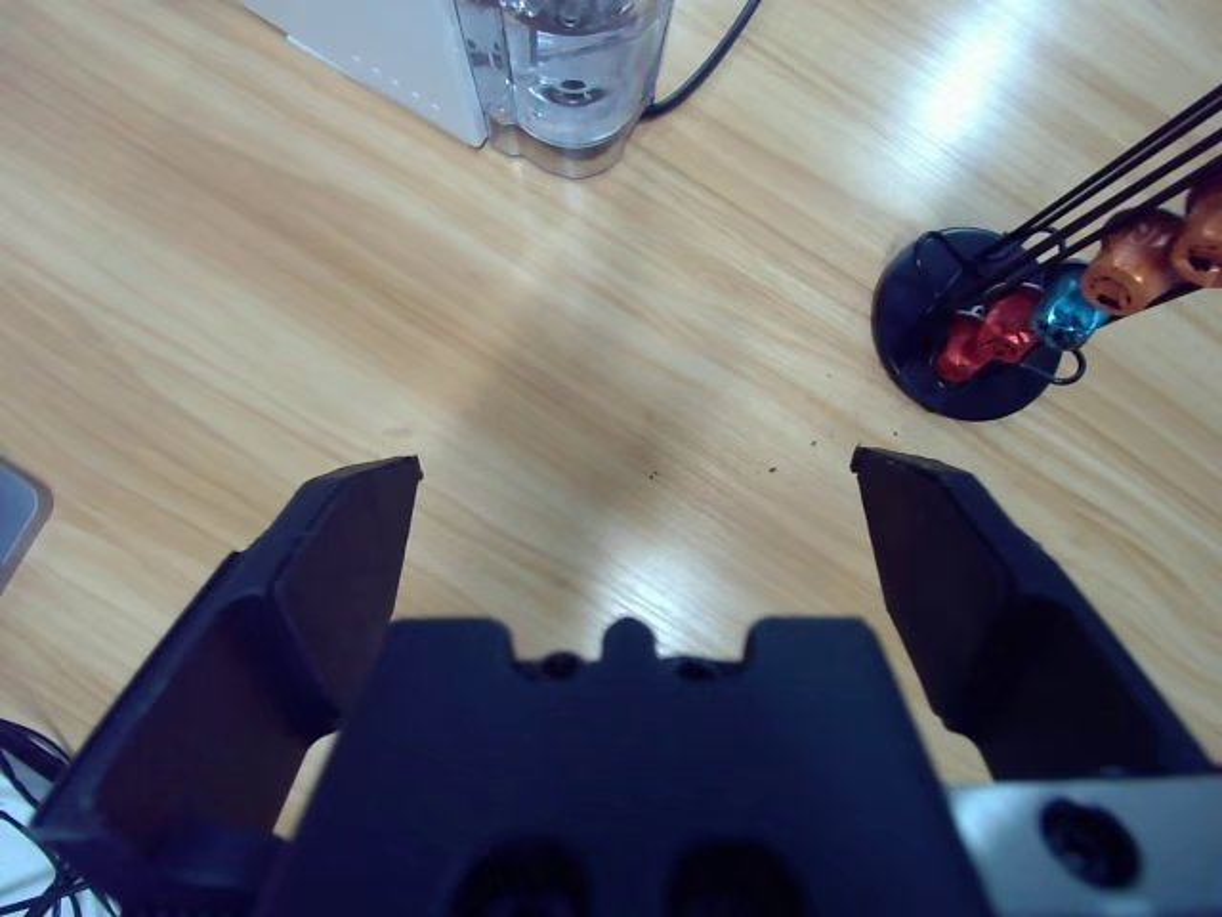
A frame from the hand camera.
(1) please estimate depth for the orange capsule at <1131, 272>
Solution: roughly 18.9 centimeters
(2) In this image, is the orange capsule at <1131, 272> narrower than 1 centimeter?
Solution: no
